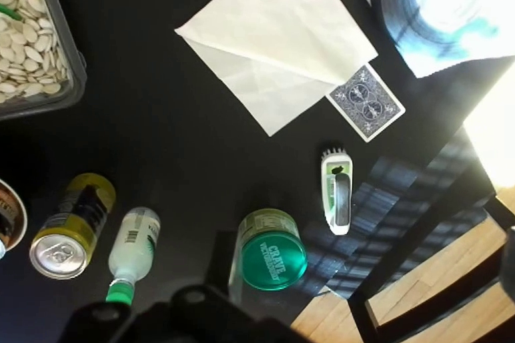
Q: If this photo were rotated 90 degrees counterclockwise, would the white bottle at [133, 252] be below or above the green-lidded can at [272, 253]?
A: Below
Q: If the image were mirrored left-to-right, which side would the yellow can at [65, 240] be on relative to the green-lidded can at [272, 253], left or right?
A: Right
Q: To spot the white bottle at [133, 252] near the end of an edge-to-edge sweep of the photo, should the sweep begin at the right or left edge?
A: Right
